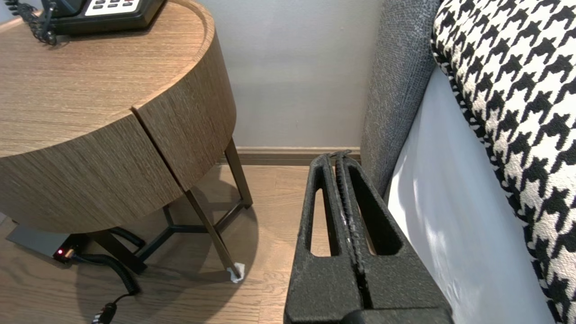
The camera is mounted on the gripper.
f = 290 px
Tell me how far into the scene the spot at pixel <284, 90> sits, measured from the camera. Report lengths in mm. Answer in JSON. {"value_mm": 819}
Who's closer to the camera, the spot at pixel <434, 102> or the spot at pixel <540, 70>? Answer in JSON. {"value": "spot at pixel <540, 70>"}
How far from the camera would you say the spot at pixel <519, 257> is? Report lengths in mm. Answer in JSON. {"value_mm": 221}
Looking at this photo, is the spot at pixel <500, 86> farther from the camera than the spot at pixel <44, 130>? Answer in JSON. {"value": false}
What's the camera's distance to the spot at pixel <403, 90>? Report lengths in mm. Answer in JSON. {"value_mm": 389}
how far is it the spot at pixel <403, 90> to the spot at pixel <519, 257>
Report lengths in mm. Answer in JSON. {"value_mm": 241}
